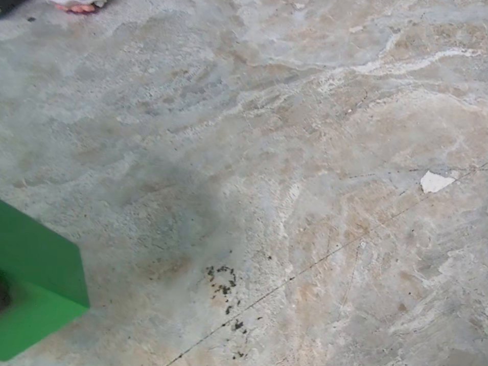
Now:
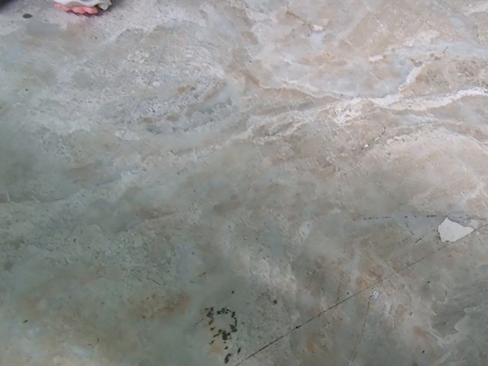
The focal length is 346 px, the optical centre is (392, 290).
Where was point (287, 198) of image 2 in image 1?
[277, 164]
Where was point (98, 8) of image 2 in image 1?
[94, 6]
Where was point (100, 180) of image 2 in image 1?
[106, 161]
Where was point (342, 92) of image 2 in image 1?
[325, 63]
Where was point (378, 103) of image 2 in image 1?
[360, 70]
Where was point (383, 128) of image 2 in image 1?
[365, 93]
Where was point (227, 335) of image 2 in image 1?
[227, 289]
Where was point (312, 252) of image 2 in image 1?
[302, 211]
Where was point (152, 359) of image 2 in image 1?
[160, 315]
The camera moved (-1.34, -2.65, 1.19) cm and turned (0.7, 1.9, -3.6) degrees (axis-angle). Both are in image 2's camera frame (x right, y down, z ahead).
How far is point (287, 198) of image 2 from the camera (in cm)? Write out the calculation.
Same point in image 1: (277, 164)
Lens distortion: small, but non-square pixels can throw off triangulation
Depth by eye: about 21.3 cm
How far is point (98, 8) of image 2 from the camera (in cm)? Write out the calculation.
Same point in image 1: (94, 6)
Lens distortion: small, but non-square pixels can throw off triangulation
Depth by eye: about 26.1 cm
